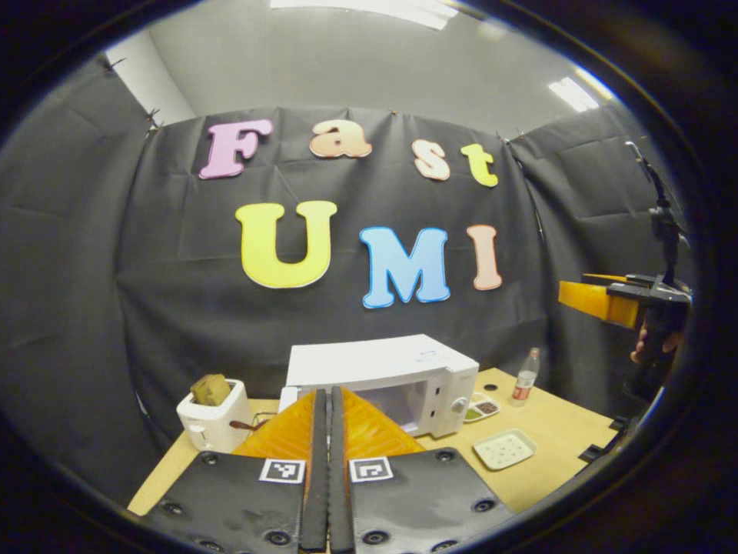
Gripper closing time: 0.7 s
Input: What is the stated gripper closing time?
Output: 0.7 s
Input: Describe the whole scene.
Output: A fisheye view shows a gripper with orange fingers in front of a wooden table holding kitchen items such as a white microwave and a bottle. Behind the table hangs a black cloth backdrop decorated with large colourful letters. Another orange-fingered gripper is visible at the right.
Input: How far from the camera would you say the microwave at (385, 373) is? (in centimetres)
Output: approx. 48.6 centimeters
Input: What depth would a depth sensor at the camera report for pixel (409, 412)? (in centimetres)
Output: approx. 57.5 centimeters
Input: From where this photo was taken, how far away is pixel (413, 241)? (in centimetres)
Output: approx. 92.6 centimeters
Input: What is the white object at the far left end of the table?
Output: It is a toaster with bread sticking out of the top.
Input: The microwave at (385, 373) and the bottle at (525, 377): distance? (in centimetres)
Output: approx. 50.1 centimeters
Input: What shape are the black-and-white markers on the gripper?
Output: Roughly square
